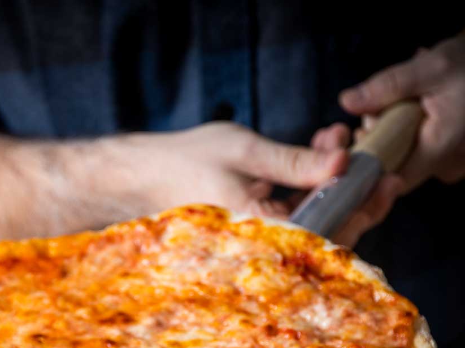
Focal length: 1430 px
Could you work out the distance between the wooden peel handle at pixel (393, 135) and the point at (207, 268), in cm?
About 21.7 cm, straight-line.

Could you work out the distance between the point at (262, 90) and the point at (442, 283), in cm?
About 23.2 cm, straight-line.

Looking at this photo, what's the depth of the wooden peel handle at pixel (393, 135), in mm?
It's roughly 944 mm from the lens.

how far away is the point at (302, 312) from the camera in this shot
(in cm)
76.4 cm, roughly.

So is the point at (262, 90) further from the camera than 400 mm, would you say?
yes

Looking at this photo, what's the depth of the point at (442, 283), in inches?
About 45.7 in from the camera.

